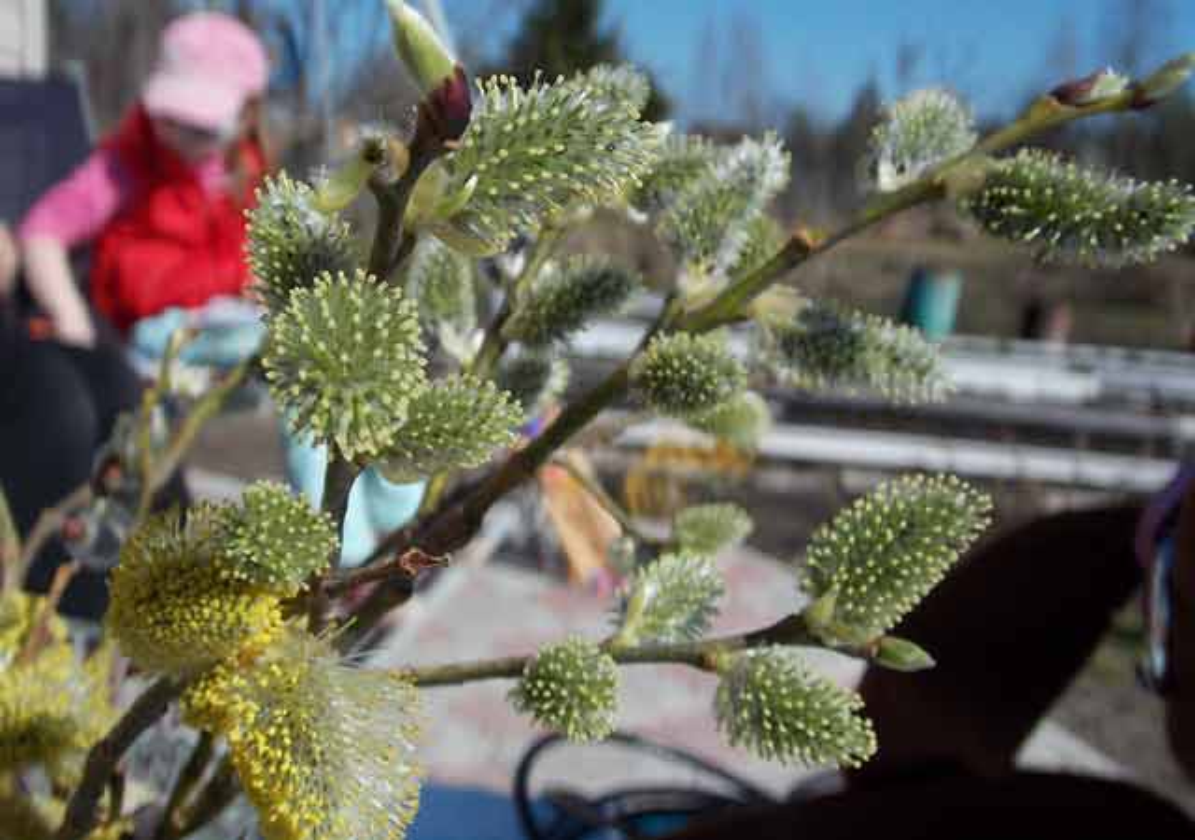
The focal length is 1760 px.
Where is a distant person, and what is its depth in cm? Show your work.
Pixel: (157, 191)
Endpoints: (71, 344), (251, 30)
Apparent size = sqrt((251 - 71)^2 + (344 - 30)^2) = 362 px
Physical size: about 59.0 cm
Depth = focal length * physical size / apparent size = 1760 * 59.0 / 362 = 286.9 cm
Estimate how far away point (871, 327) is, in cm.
119.6
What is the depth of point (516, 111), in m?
1.02
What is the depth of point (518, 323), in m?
1.23
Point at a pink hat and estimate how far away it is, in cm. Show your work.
Pixel: (206, 71)
Endpoints: (152, 114), (251, 30)
Apparent size = sqrt((251 - 152)^2 + (114 - 30)^2) = 130 px
Physical size: about 21.2 cm
Depth = focal length * physical size / apparent size = 1760 * 21.2 / 130 = 287.0 cm
